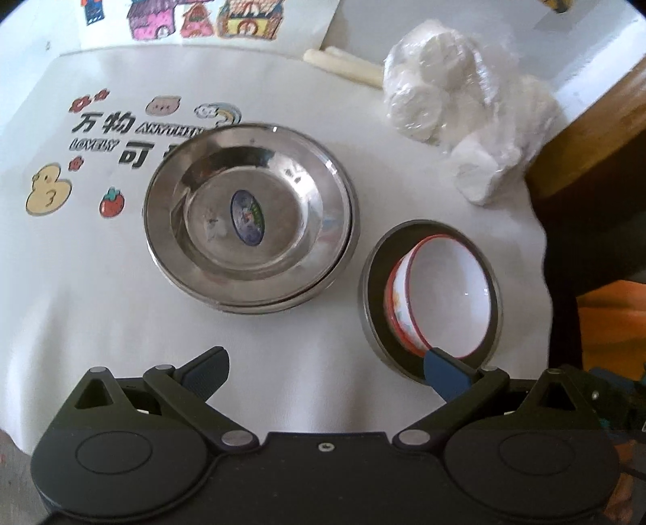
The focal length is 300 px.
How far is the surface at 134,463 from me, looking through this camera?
43 mm.
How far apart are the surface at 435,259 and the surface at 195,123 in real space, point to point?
268 mm.
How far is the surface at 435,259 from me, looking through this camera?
214 mm.
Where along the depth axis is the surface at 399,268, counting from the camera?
198 mm.
